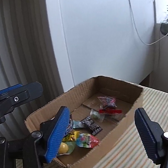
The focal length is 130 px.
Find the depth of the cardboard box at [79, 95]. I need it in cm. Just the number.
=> 37.4
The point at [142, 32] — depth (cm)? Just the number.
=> 54.8
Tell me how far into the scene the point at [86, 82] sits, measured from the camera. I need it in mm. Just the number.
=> 384
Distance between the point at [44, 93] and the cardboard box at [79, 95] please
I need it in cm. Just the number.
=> 15.4
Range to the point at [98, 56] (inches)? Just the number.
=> 15.9
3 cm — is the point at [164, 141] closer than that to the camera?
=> no
